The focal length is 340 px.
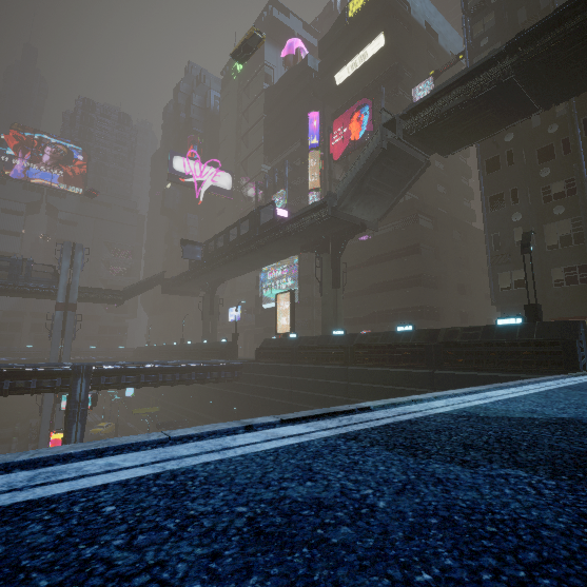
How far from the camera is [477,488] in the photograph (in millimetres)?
1885

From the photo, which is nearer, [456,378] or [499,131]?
[456,378]

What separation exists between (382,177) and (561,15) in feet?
39.1

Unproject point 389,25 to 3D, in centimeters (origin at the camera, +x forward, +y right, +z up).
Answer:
(3595, 1044, 2897)

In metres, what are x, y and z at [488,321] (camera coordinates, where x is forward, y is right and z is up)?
(38.22, 22.75, -3.28)

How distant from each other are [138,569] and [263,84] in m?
80.4

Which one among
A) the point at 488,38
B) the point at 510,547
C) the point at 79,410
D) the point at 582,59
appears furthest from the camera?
the point at 488,38

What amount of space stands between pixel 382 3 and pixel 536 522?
163 feet

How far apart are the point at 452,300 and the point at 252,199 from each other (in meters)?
46.2

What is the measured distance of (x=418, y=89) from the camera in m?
37.5

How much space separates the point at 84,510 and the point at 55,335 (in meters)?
50.6

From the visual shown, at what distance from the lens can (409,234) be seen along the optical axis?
102 feet

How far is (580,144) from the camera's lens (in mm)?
20077

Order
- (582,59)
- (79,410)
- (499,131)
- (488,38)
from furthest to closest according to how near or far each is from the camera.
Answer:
(488,38) > (79,410) > (499,131) > (582,59)

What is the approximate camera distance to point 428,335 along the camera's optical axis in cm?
1776

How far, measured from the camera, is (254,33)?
1302 inches

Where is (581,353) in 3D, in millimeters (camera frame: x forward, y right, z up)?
(12537, 11148, -2315)

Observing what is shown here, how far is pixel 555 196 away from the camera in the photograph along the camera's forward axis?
22.6 m

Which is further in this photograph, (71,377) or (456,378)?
(71,377)

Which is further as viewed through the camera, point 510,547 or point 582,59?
point 582,59

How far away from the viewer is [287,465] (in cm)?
235

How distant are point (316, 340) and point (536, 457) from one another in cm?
2276

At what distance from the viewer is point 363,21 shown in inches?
1553
